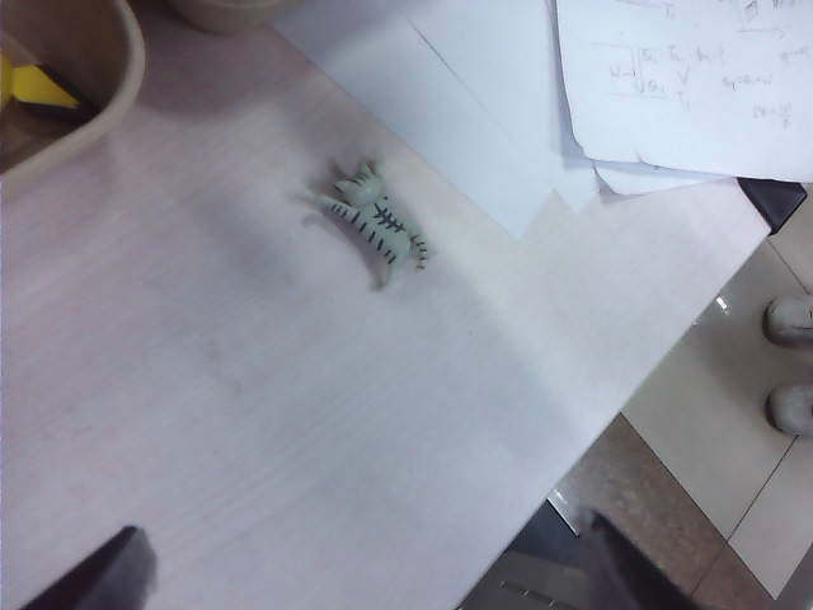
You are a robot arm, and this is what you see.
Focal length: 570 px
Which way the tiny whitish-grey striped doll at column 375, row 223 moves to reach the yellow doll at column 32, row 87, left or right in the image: left.
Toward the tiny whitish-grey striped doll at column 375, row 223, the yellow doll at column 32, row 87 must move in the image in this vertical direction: down.
